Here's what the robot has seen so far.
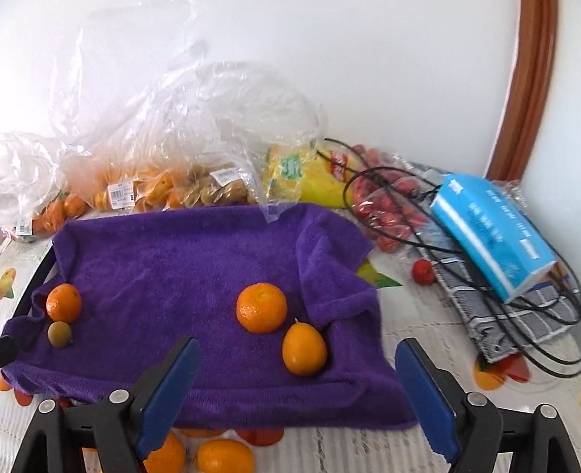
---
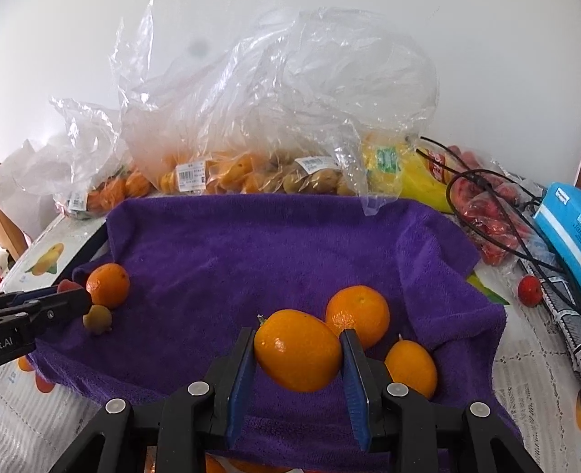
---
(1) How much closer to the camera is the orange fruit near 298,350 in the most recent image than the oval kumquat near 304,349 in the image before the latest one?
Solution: 8.5 centimetres
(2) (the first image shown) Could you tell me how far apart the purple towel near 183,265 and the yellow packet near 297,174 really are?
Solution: ~17.3 centimetres
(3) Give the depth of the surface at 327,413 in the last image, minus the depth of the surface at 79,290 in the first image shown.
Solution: -10.8 centimetres
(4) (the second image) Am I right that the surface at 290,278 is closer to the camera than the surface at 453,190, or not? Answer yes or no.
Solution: Yes
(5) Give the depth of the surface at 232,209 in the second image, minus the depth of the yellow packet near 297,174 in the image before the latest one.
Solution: -6.6 centimetres
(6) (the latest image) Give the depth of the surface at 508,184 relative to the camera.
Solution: ~25.6 centimetres
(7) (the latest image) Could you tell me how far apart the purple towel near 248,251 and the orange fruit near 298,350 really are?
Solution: ~16.5 centimetres
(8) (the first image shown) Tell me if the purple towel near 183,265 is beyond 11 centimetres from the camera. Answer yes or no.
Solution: Yes
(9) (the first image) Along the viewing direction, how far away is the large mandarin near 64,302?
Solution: ~19.8 centimetres
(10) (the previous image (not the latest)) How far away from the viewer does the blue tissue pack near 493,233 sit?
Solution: ~23.6 centimetres
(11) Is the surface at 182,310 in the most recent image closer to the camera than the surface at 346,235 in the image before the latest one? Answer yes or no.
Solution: Yes
